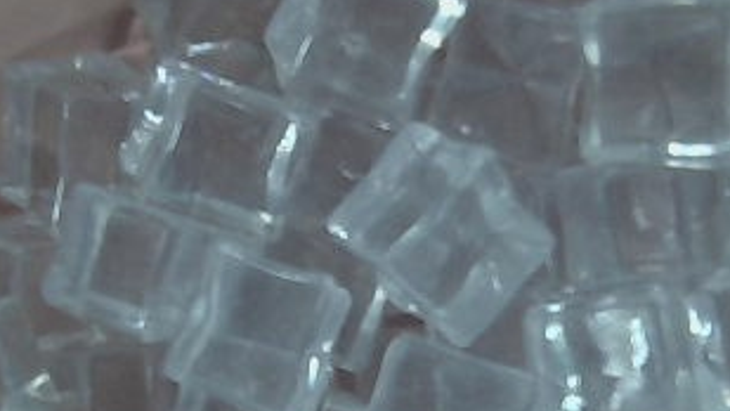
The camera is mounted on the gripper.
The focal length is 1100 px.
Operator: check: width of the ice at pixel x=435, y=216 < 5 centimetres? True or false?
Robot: True
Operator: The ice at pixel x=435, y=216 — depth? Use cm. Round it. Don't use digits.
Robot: Sixteen centimetres
